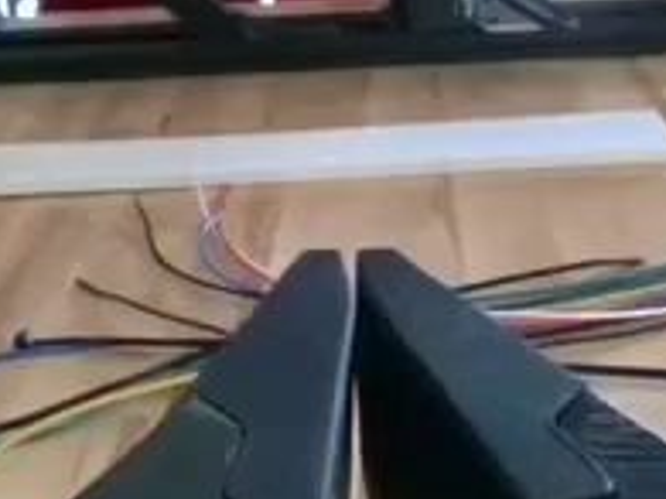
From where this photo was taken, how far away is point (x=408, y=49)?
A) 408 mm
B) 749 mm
B)
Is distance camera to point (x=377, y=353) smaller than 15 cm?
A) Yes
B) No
A)
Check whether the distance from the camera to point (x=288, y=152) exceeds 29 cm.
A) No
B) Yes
B)
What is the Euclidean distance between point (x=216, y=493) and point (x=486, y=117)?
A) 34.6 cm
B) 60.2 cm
B)
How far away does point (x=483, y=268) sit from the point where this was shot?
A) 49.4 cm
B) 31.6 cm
A)
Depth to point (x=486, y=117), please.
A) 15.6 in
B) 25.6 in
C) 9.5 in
B)
